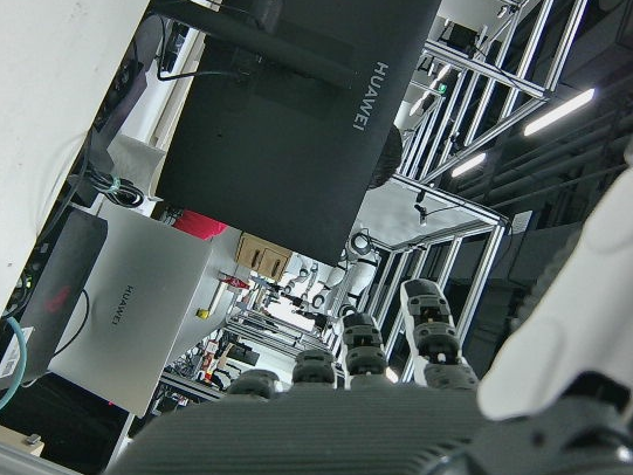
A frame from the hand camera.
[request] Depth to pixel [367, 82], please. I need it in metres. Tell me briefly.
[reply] In this image, the depth of pixel [367, 82] is roughly 0.821 meters.
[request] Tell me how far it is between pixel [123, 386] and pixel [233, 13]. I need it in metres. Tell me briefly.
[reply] The distance of pixel [123, 386] from pixel [233, 13] is about 0.631 meters.
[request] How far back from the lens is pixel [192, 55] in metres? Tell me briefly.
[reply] From where the picture was taken, pixel [192, 55] is about 1.066 meters away.
